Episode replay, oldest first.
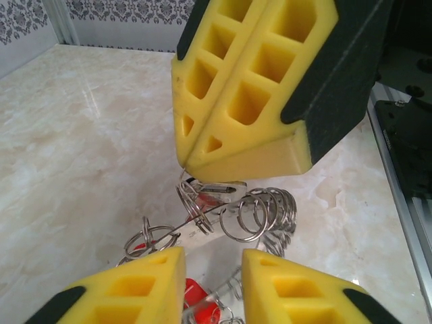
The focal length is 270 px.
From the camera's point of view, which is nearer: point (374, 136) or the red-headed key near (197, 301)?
The red-headed key near (197, 301) is nearer the lens.
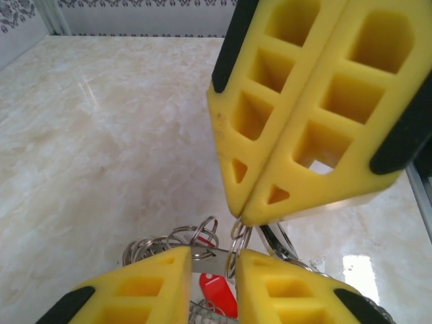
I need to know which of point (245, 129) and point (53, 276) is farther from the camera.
Point (53, 276) is the farther one.
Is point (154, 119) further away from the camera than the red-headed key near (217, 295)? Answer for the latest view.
yes
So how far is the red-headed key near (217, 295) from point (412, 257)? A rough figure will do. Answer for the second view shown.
About 18 centimetres, straight-line.
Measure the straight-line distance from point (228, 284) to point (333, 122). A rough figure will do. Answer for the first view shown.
They're about 21 centimetres apart.
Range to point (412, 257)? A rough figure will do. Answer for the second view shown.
Looks like 24 centimetres.
